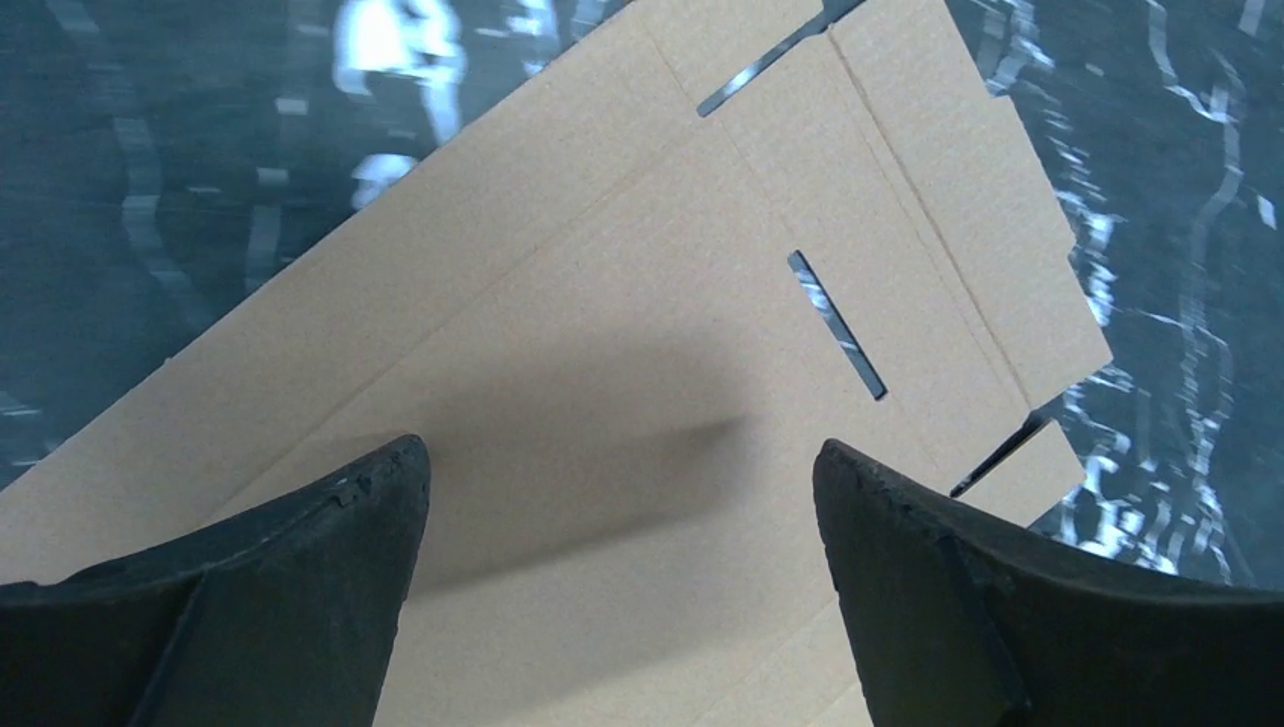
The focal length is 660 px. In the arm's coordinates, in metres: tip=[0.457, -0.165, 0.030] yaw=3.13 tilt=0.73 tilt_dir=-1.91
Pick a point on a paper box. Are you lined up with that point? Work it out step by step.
Paper box: at (606, 394)
Going straight down, the gripper lands at: (607, 433)
Gap right in the image ~ 0.000 m
Gap up in the image ~ 0.009 m
Image right, in the arm's axes = (cos(yaw), sin(yaw)) = (cos(3.13), sin(3.13)) = (-1.000, 0.012)
Image up, in the arm's axes = (-sin(yaw), cos(yaw)) = (-0.012, -1.000)
Move = gap right * image right + gap up * image up = 0.000 * (-1.000, 0.012) + 0.009 * (-0.012, -1.000) = (0.000, -0.009) m
Target = tip + move = (0.457, -0.165) + (0.000, -0.009) = (0.457, -0.174) m
Length of the move = sqrt(0.000**2 + (-0.009)**2) = 0.009 m
Lined up (within 0.02 m)? 0.009 < 0.02, so yes
